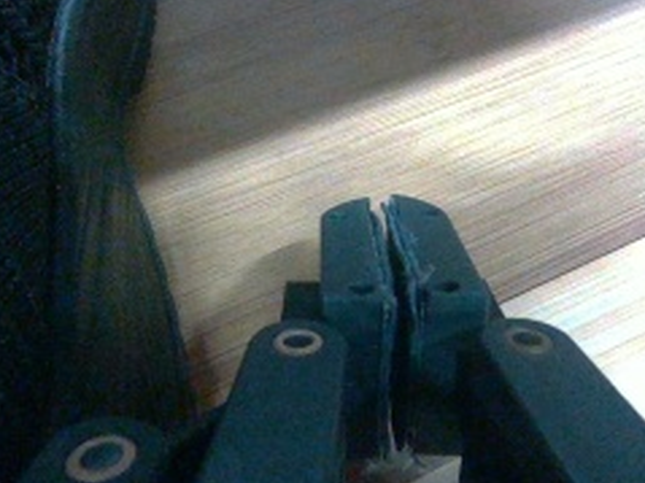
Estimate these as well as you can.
What's the distance to the surface at 362,219 from the camera position? A rough figure will do. Tell me briefly.
It's roughly 9cm from the lens.
depth check: the surface at 538,387 beyond the surface at 287,36? Yes or no?
No
Is it the surface at 408,230 or the surface at 435,152 that's closer to the camera? Tell me briefly.
The surface at 408,230 is closer.
Give me the depth of the surface at 586,63. A rough figure will do. Tell me briefly.
About 14cm from the camera.
Are the camera and the surface at 152,103 separated by more than 9cm? Yes or no?
Yes
Say how far the surface at 287,36 is from the surface at 435,152. A rough figure will do. Tell me briefly.
About 5cm, straight-line.
